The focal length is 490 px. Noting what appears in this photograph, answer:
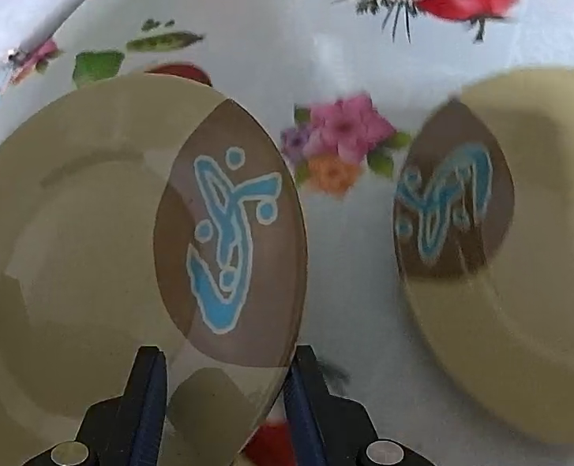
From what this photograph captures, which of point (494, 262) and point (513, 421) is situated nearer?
point (513, 421)

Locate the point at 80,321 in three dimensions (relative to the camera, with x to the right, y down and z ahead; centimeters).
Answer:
(-6.5, 2.8, 14.3)

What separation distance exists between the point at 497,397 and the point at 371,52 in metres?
0.17

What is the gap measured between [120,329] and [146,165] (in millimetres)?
53

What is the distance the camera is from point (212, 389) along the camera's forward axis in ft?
0.40

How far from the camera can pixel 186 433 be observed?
0.391ft

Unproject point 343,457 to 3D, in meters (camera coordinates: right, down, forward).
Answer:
(0.011, 0.040, 0.080)

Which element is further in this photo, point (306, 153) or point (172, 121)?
point (306, 153)

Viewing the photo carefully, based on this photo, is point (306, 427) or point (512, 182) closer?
point (306, 427)

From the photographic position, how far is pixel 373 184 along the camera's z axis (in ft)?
0.64

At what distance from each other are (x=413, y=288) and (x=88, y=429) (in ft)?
0.35

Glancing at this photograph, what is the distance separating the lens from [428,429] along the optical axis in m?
0.15

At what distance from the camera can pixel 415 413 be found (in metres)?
0.15

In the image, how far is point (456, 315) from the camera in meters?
0.15

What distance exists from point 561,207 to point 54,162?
188 millimetres

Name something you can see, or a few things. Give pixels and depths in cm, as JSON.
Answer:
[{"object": "beige plate", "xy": [79, 267], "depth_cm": 14.9}]

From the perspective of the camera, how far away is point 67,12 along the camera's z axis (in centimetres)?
36.0

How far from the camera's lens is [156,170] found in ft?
0.48
